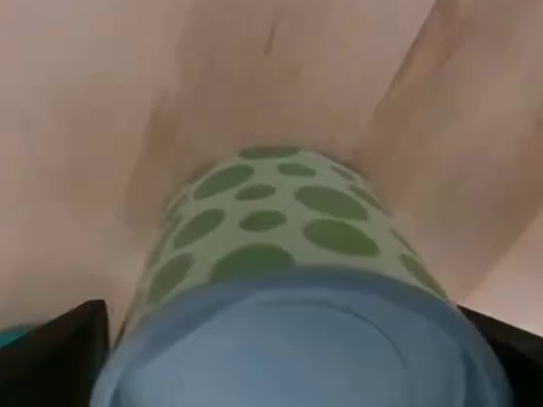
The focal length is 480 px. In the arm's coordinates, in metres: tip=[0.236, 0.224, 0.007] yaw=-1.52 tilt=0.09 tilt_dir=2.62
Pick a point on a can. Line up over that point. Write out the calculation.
Can: pixel (286, 354)
Where the gripper would land: (274, 317)
Gap right in the image ≈ 0.001 m
Gap up in the image ≈ 0.014 m (measured in the arm's xy plane; from this camera angle, the point appears below the landing spot)
Image right, in the arm's axes = (cos(yaw), sin(yaw)) = (cos(-1.52), sin(-1.52)) = (0.051, -0.999)
Image up, in the arm's axes = (-sin(yaw), cos(yaw)) = (0.999, 0.051)
Move = gap right × image right + gap up × image up = 0.001 × (0.051, -0.999) + 0.014 × (0.999, 0.051) = (0.014, 0.000) m
Target = tip + move = (0.236, 0.224) + (0.014, 0.000) = (0.250, 0.224) m
Length of the move = √(0.014² + 0.000²) = 0.014 m
Lined up already (within 0.02 m)? 0.014 < 0.02, so yes
